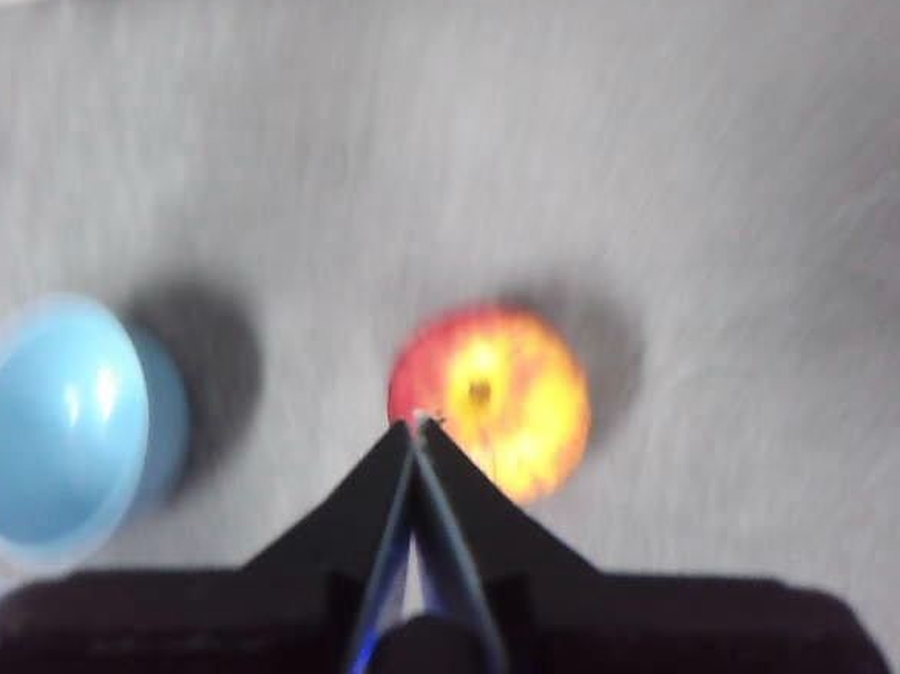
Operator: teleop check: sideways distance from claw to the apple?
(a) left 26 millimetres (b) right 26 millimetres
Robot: (b)
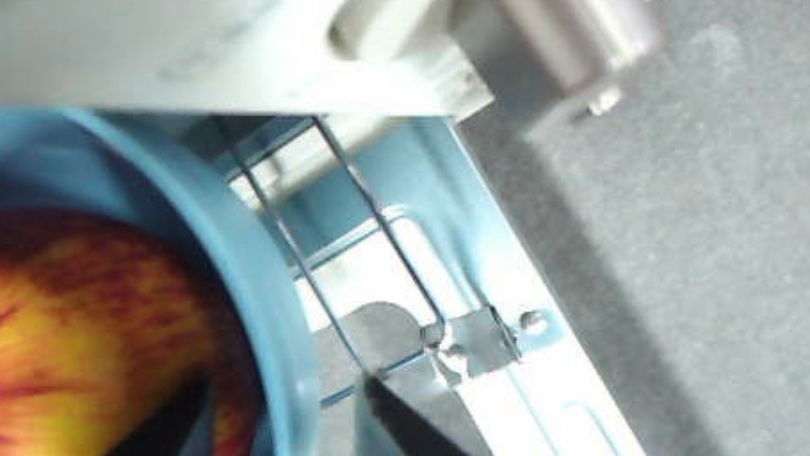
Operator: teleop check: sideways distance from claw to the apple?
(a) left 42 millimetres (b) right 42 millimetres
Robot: (a)
